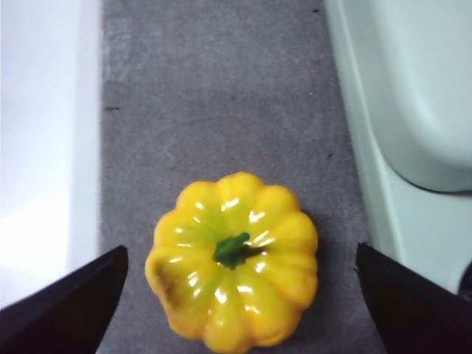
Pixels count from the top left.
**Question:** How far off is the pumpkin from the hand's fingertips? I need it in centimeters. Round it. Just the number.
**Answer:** 1

